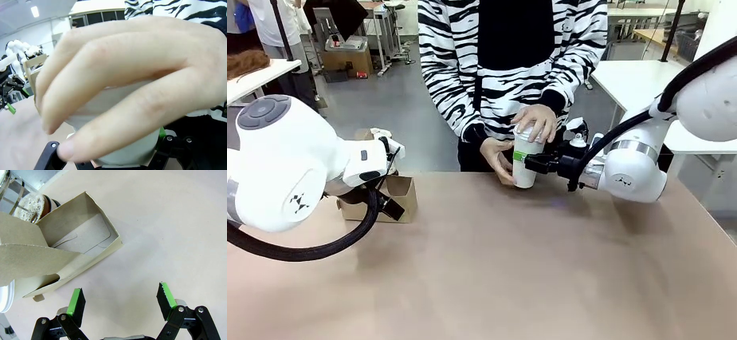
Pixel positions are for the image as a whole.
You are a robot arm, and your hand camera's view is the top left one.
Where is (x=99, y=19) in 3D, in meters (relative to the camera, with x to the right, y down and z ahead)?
(-0.727, -3.552, 6.140)

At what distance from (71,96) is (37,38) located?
647.6cm

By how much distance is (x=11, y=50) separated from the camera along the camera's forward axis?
1474 mm

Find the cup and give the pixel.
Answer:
(137, 146)

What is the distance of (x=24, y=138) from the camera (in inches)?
13.15

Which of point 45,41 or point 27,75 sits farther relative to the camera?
point 45,41

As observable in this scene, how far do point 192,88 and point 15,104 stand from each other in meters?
0.858

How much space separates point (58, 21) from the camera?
17.362 ft

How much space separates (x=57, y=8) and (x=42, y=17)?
99.1 cm

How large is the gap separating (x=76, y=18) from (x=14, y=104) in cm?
623.3

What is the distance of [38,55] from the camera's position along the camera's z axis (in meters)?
1.855

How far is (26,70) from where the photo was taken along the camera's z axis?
1.209 feet

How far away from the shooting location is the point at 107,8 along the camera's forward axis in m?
5.892

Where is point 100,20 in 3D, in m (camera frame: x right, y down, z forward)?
(-0.691, -3.538, 6.157)

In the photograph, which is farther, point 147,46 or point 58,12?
point 58,12

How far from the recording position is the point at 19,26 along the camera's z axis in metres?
4.022

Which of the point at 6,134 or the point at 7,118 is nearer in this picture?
the point at 6,134

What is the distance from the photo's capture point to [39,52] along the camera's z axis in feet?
6.047
